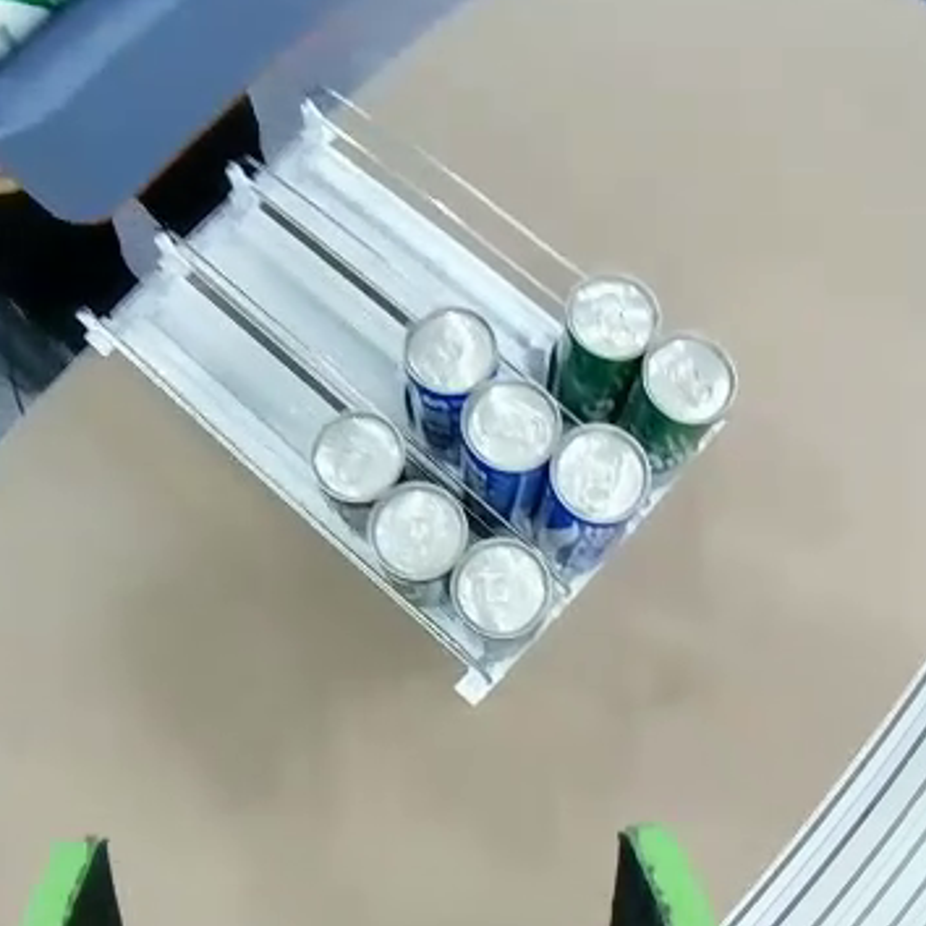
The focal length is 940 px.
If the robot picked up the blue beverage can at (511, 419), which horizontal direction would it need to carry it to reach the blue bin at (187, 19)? left
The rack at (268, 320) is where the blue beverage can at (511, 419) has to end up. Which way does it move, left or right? left
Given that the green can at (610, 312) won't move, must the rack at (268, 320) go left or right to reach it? right
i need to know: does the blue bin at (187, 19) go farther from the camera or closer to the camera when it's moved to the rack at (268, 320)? farther
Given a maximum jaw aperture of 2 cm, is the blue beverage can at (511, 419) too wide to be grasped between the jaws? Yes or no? yes
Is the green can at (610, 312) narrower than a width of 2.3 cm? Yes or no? no
